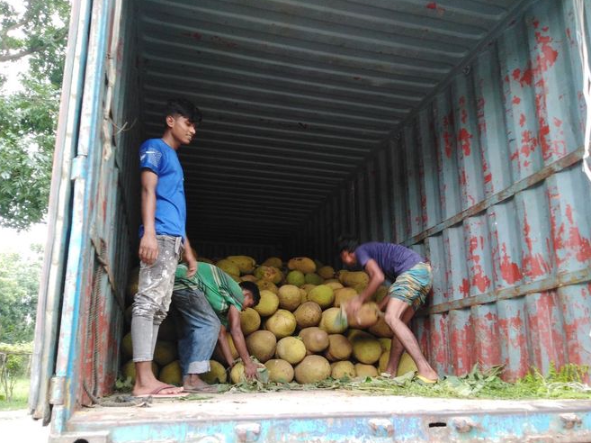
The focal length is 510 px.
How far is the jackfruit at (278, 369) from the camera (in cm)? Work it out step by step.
Edge pixels: (266, 368), (293, 368)
Physical span ≈ 21.6 cm
Span in the image = 293 - 266 = 27 px
Distance from the camera = focal length · physical span / span in the image = 510 · 21.6 / 27 = 408.0 cm
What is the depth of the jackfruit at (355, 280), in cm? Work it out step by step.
Edge pixels: (338, 278), (368, 280)
Physical span ≈ 30.9 cm
Span in the image = √((368 - 338)² + (280 - 278)²) = 30 px
Distance from the camera = focal length · physical span / span in the image = 510 · 30.9 / 30 = 525.3 cm
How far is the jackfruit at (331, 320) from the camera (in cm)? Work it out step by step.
Edge pixels: (319, 324), (347, 324)
Physical span ≈ 25.7 cm
Span in the image = 347 - 319 = 28 px
Distance from the camera = focal length · physical span / span in the image = 510 · 25.7 / 28 = 468.1 cm
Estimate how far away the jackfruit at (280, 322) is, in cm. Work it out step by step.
Edge pixels: (264, 324), (297, 324)
Physical span ≈ 28.2 cm
Span in the image = 297 - 264 = 33 px
Distance from the camera = focal length · physical span / span in the image = 510 · 28.2 / 33 = 435.8 cm
